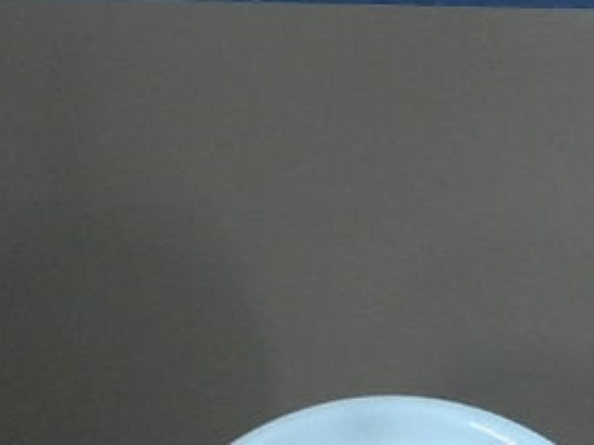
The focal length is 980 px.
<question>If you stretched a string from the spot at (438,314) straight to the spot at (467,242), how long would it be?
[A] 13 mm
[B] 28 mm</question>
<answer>[B] 28 mm</answer>
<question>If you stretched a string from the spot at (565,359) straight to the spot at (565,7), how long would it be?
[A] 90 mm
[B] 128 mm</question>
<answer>[B] 128 mm</answer>
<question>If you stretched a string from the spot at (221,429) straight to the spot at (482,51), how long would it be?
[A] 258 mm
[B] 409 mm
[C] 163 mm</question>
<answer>[C] 163 mm</answer>
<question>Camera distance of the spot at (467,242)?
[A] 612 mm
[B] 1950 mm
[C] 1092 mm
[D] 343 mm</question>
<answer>[D] 343 mm</answer>
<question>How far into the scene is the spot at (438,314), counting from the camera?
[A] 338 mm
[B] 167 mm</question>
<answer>[A] 338 mm</answer>
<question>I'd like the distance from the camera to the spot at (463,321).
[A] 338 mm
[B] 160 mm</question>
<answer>[A] 338 mm</answer>
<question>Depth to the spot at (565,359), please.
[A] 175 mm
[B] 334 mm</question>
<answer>[B] 334 mm</answer>
